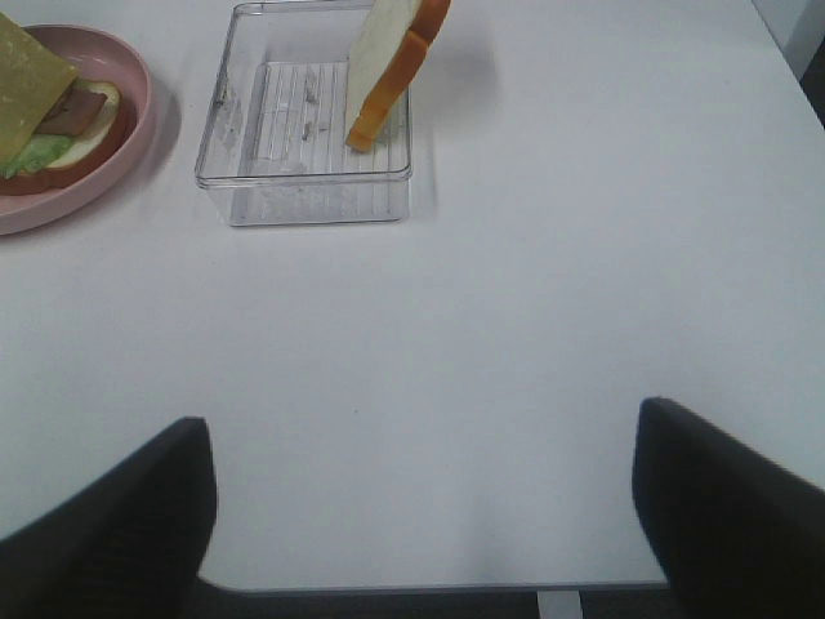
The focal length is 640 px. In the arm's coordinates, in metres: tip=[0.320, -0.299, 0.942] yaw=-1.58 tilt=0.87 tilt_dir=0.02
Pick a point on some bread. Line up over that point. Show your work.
Bread: pixel (400, 31)
Spot straight below the gripper: (416, 570)
Error right in the picture ~ -0.007 m
Error up in the picture ~ 0.302 m
Picture right, in the arm's axes = (cos(yaw), sin(yaw)) = (cos(-1.58), sin(-1.58)) = (-0.009, -1.000)
Picture up, in the arm's axes = (-sin(yaw), cos(yaw)) = (1.000, -0.009)
Move = error right * picture right + error up * picture up = -0.007 * (-0.009, -1.000) + 0.302 * (1.000, -0.009) = (0.302, 0.004) m
Target = tip + move = (0.320, -0.299) + (0.302, 0.004) = (0.622, -0.295) m
Length of the move = sqrt(0.302**2 + 0.004**2) = 0.302 m
Lined up to begin with (within 0.02 m)? 0.302 >= 0.02, so no
